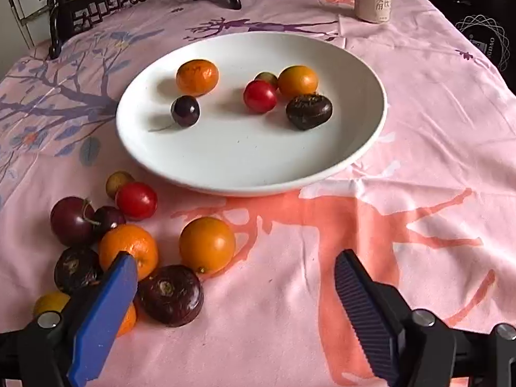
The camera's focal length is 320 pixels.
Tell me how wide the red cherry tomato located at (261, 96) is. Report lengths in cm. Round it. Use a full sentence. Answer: The estimated width of the red cherry tomato located at (261, 96) is 3 centimeters.
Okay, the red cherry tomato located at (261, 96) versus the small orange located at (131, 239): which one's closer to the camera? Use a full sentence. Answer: Between the red cherry tomato located at (261, 96) and the small orange located at (131, 239), the one that comes first in depth is the small orange.
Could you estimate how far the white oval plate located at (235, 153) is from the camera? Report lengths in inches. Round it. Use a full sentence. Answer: Seen from the camera, the white oval plate located at (235, 153) lies at a depth of 11 inches.
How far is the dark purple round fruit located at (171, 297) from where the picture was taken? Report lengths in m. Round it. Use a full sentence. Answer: The distance from the camera to the dark purple round fruit located at (171, 297) is 0.18 meters.
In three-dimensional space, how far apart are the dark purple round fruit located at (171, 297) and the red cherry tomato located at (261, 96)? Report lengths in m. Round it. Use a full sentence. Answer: distance from the dark purple round fruit located at (171, 297) to the red cherry tomato located at (261, 96) is roughly 0.19 meters
